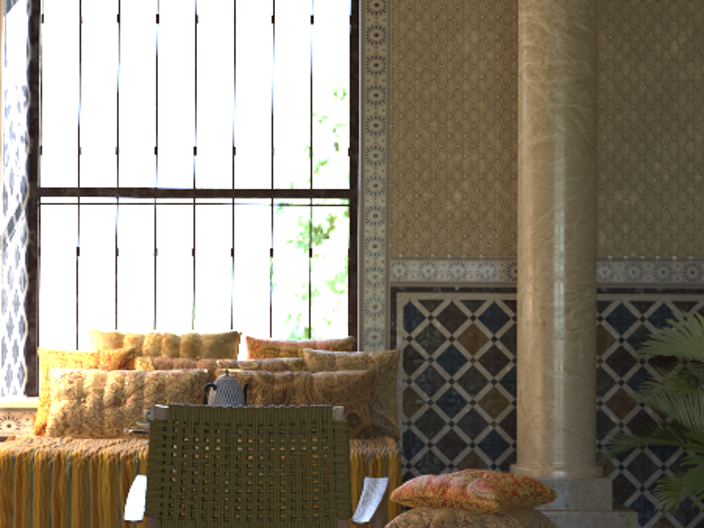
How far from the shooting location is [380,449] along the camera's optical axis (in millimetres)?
9553

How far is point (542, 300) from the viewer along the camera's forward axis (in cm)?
989

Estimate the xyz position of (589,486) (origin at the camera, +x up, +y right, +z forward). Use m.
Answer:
(-1.57, 1.67, 9.70)

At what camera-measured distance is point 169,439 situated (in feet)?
14.2

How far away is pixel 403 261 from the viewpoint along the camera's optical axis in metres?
10.8

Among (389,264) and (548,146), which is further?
(389,264)

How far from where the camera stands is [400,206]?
1084 cm

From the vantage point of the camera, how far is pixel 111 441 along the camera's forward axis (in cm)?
979

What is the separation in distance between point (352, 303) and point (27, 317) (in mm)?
2758

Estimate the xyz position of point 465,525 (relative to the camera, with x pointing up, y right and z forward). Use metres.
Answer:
(-1.58, 0.69, 8.28)

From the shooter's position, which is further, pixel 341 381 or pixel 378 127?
pixel 378 127

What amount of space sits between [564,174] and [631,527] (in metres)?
2.53

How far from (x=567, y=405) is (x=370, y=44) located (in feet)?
10.7

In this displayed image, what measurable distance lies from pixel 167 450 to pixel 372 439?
18.8 ft

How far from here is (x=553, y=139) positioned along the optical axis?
994cm

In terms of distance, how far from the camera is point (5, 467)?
9.37 m

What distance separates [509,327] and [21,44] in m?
4.65

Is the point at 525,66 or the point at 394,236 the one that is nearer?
the point at 525,66

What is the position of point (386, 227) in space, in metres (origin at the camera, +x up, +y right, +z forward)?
(0.28, 0.27, 10.82)

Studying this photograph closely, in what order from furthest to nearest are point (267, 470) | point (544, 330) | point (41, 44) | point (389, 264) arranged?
point (41, 44)
point (389, 264)
point (544, 330)
point (267, 470)

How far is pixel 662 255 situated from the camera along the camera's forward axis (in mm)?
10810

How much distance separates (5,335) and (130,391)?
5.13ft

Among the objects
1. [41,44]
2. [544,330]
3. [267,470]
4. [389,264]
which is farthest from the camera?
[41,44]
